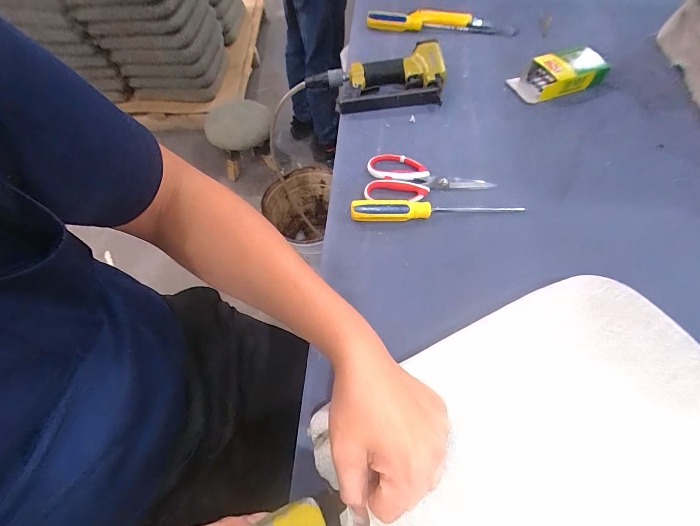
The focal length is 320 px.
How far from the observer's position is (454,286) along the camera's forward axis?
1.409 feet

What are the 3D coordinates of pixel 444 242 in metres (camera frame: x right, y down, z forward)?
(0.132, -0.029, 0.450)

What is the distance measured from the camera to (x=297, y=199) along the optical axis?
1.240 meters

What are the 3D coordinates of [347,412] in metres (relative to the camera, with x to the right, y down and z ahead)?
(-0.002, 0.120, 0.259)

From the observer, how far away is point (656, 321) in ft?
1.062

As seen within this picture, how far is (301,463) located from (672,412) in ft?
1.142

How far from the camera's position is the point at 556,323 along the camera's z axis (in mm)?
330

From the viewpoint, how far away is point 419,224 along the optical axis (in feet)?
1.524

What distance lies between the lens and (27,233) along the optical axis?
210mm

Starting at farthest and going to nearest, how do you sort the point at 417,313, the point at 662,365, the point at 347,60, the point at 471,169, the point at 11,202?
the point at 347,60, the point at 471,169, the point at 417,313, the point at 662,365, the point at 11,202

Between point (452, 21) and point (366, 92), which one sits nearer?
point (366, 92)

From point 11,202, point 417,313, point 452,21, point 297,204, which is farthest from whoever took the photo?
point 297,204

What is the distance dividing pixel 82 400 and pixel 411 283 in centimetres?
35.5

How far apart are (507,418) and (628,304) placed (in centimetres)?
17.1

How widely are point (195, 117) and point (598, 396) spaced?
1.830 m

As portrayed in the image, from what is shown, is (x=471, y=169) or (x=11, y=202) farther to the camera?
(x=471, y=169)

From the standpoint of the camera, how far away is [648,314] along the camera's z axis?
327mm

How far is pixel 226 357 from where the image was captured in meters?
0.455

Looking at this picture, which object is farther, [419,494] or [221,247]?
[221,247]

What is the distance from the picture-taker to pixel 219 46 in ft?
4.962

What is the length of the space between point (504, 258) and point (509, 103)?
0.286 meters

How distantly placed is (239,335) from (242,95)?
4.871 feet

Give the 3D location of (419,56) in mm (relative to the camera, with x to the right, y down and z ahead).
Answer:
(130, -385, 602)
